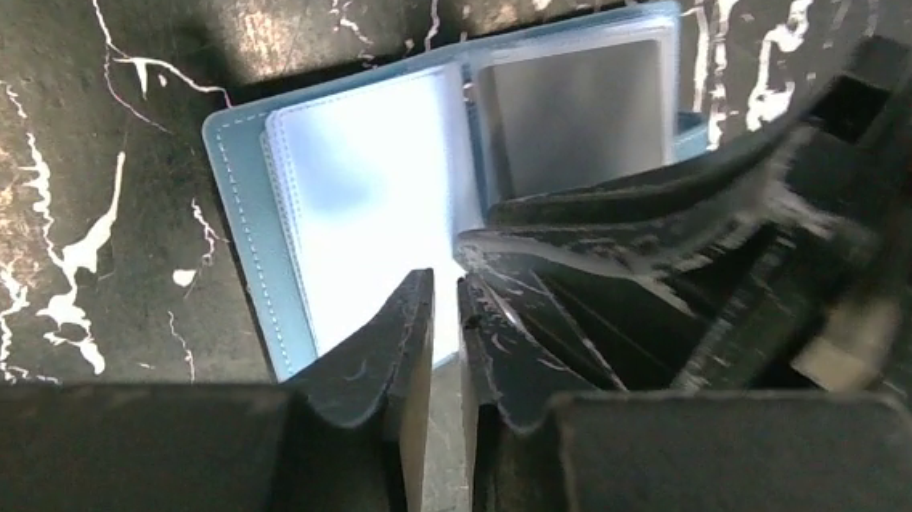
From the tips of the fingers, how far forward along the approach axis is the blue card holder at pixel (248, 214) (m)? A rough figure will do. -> Along the gripper's pointing direction, the blue card holder at pixel (248, 214) lies ahead of the fingertips by 0.03 metres.
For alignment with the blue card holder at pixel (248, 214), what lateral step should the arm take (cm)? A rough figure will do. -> Seen from the wrist camera, the blue card holder at pixel (248, 214) is offset from the fingertips by 6 centimetres to the left.
